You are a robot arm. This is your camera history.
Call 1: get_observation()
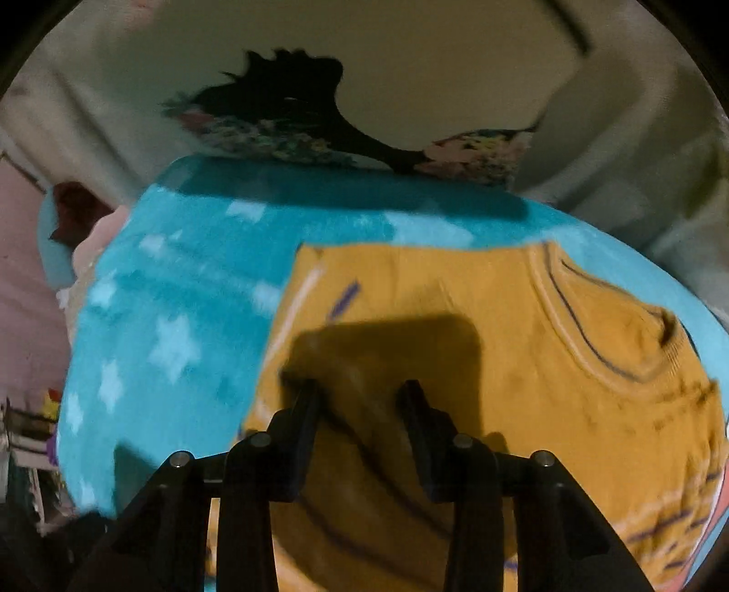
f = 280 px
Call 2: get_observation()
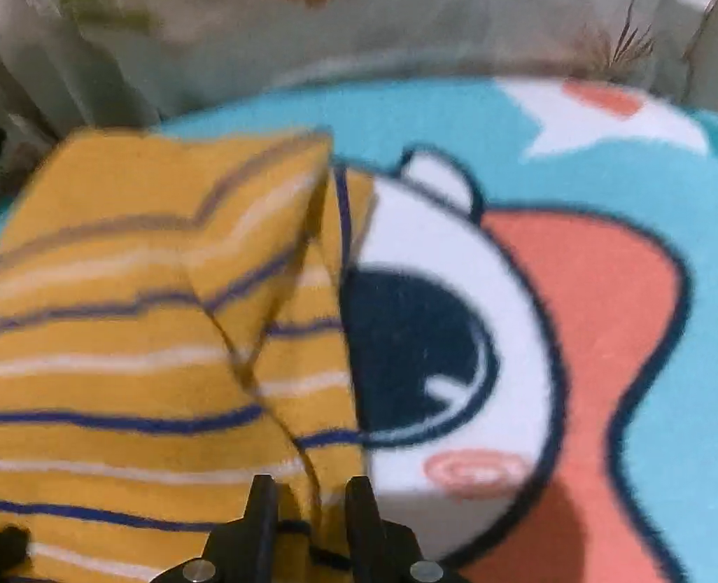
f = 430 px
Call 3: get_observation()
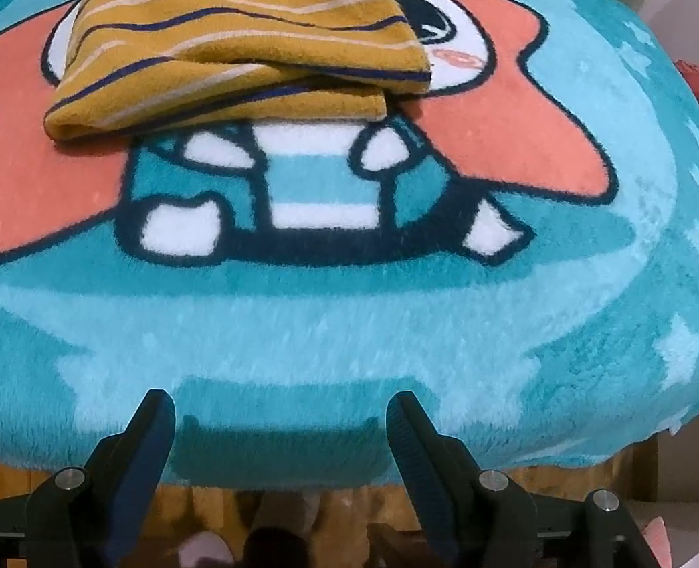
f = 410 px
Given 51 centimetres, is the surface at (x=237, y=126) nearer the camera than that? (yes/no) yes
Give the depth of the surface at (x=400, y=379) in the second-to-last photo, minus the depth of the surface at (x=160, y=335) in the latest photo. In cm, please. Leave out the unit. 2.7
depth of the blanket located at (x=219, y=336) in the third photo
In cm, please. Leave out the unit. 16.6
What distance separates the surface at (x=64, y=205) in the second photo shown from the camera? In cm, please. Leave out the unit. 21.1
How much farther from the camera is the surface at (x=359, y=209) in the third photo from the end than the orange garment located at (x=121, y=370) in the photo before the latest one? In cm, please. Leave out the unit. 5.1
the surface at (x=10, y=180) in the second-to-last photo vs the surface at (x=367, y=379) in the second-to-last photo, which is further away surface at (x=10, y=180) in the second-to-last photo
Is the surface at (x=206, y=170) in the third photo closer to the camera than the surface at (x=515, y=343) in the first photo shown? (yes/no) no
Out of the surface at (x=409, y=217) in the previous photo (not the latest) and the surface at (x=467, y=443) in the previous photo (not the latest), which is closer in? surface at (x=467, y=443) in the previous photo (not the latest)
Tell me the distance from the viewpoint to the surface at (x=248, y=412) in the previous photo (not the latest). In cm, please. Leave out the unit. 14.6
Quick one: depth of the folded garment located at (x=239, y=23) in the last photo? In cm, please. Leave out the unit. 18.0
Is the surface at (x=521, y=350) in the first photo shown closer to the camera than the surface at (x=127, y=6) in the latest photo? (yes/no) yes
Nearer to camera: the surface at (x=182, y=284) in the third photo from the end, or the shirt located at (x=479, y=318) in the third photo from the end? shirt located at (x=479, y=318) in the third photo from the end
